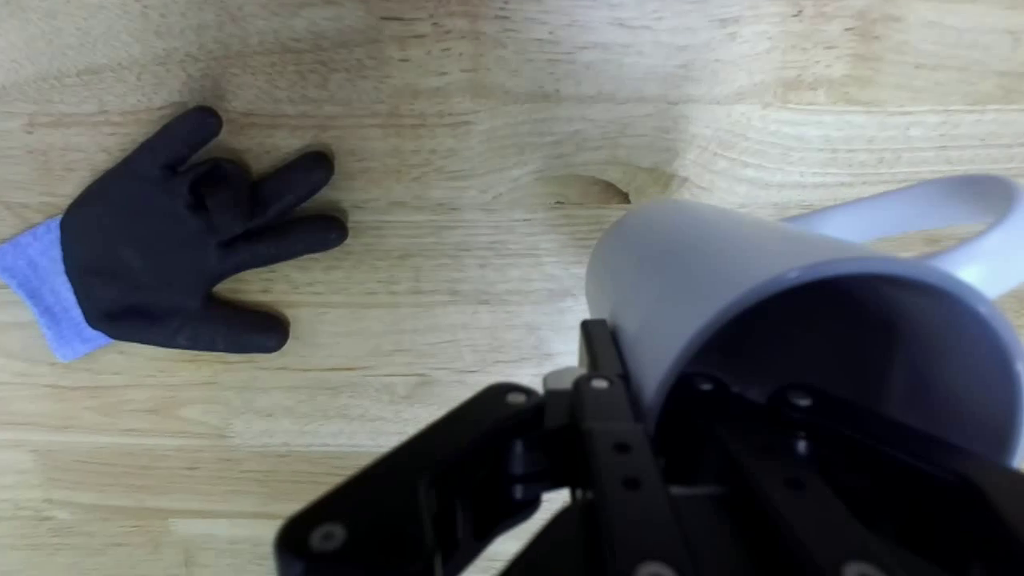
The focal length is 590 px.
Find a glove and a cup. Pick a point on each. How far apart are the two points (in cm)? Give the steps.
Glove: pixel (172, 225), depth ≈ 29.5 cm
Cup: pixel (798, 274), depth ≈ 11.0 cm
Offset in the image plane ≈ 22.7 cm
Depth offset = 29.5 - 11.0 = 18.5 cm
Total distance = sqrt(offset in the image plane^2 + depth offset^2) = sqrt(22.7^2 + 18.5^2) = 29.3 cm
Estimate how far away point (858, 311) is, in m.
0.16
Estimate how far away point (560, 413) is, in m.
0.12
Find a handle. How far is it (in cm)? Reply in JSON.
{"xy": [965, 258], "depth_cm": 14.3}
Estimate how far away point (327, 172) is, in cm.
29.6
